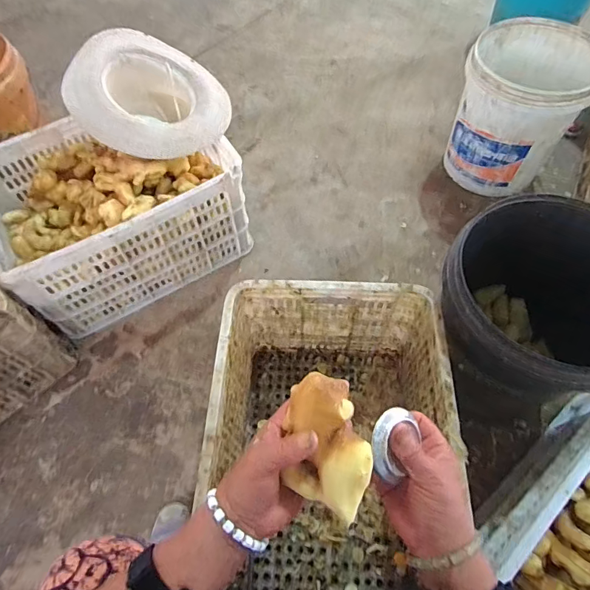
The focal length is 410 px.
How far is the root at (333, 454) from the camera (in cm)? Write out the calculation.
Endpoints: (346, 381), (341, 522)
True size ≈ 11.7 cm
Size in the image = √((346 − 341)² + (522 − 381)²) = 141 px
Distance = focal length × true size ÷ size in the image = 410 × 11.7 ÷ 141 = 34.0 cm
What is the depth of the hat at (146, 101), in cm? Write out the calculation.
Endpoints: (71, 60), (219, 139)
True size ≈ 36.7 cm
Size in the image = √((219 − 71)² + (139 − 60)²) = 168 px
Distance = focal length × true size ÷ size in the image = 410 × 36.7 ÷ 168 = 89.6 cm
